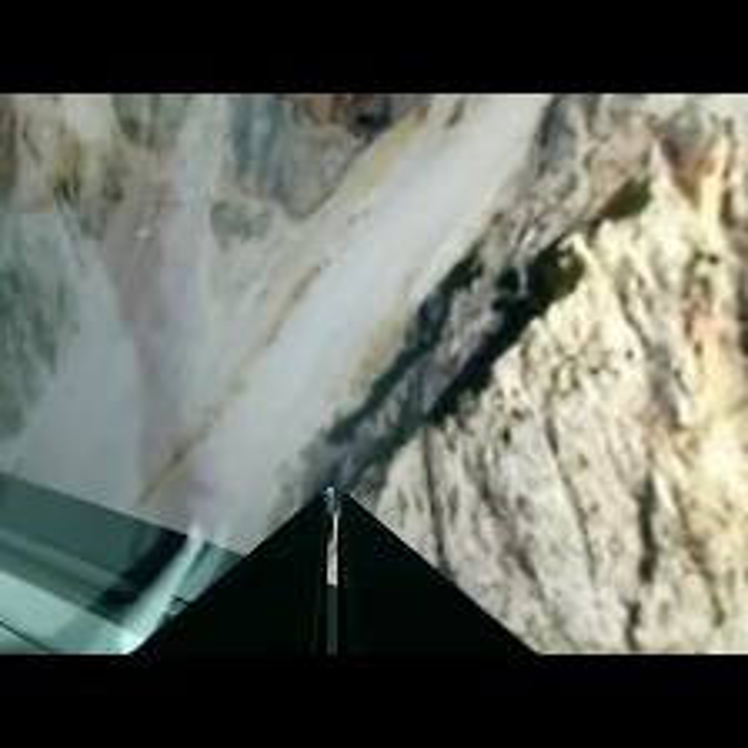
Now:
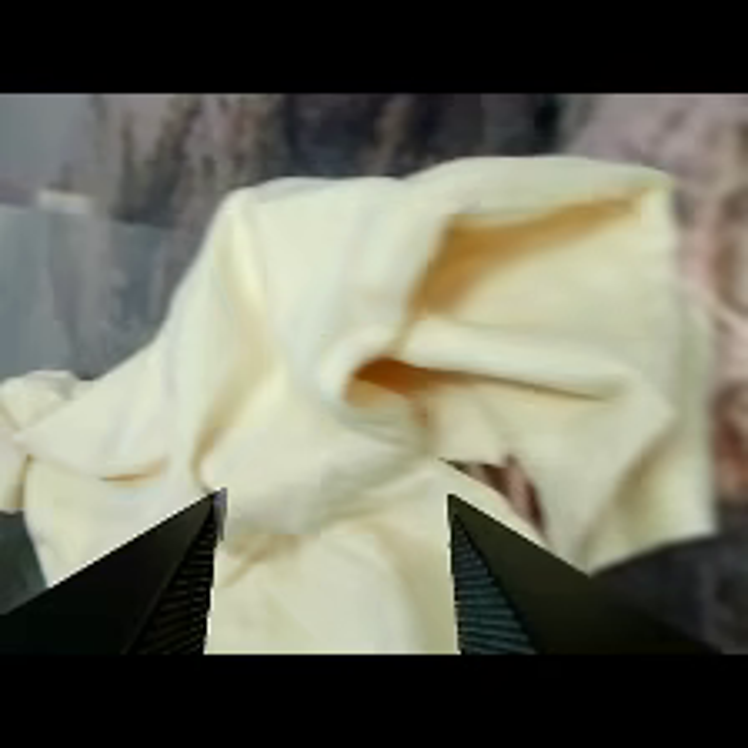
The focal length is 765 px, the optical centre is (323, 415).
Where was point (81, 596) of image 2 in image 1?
on the gripper
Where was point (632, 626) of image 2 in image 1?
on the gripper
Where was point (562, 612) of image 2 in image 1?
on the gripper
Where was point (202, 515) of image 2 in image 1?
on the gripper
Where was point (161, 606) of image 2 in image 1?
on the gripper
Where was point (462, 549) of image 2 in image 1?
on the gripper
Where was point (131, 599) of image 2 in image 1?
on the gripper
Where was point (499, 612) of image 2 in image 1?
on the gripper
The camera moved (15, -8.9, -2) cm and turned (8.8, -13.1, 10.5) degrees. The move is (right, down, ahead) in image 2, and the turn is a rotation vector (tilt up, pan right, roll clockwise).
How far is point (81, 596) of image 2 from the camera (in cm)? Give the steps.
In image 1: it moves with the camera, so can't triangulate
Depth ≈ 13.5 cm
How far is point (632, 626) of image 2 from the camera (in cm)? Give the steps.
In image 1: it moves with the camera, so can't triangulate
Depth ≈ 12.9 cm
